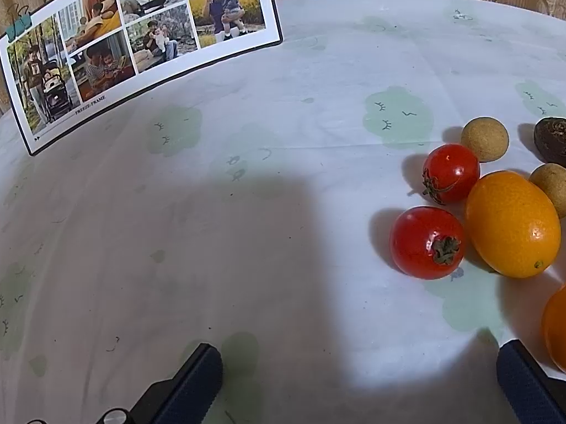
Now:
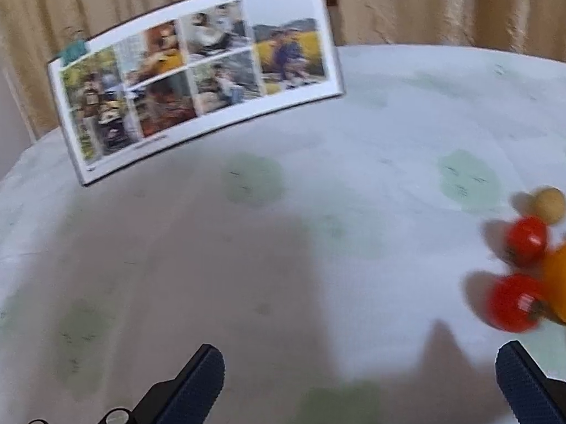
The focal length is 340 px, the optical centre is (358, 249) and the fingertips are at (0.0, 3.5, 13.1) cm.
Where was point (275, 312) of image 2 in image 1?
[167, 260]
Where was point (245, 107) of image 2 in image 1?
[180, 61]
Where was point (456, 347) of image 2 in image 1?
[352, 295]
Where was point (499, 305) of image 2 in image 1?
[403, 244]
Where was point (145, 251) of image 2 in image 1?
[70, 209]
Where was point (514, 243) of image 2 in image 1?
[432, 174]
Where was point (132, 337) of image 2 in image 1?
[48, 293]
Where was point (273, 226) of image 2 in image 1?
[181, 172]
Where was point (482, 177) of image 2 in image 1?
[413, 111]
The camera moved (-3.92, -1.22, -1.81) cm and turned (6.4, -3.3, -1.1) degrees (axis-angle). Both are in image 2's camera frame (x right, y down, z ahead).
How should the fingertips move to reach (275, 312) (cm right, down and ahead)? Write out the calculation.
In image 1: (167, 260)
Lens distortion: too large to triangulate
Estimated depth ≈ 16.0 cm
Right of the camera ≈ -4.1 cm
Down from the camera ≈ 3.1 cm
Offset = (right, down, depth) - fingertips = (-4.1, 3.1, 16.0) - (0.0, 3.5, 13.1) = (-4.1, -0.4, 2.9) cm
Between the fingers? no
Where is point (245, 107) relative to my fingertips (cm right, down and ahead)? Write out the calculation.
In image 1: (180, 61)
Lens distortion: too large to triangulate
Estimated depth ≈ 29.9 cm
Right of the camera ≈ -11.1 cm
Down from the camera ≈ -13.9 cm
Offset = (right, down, depth) - fingertips = (-11.1, -13.9, 29.9) - (0.0, 3.5, 13.1) = (-11.1, -17.4, 16.8) cm
Between the fingers? no
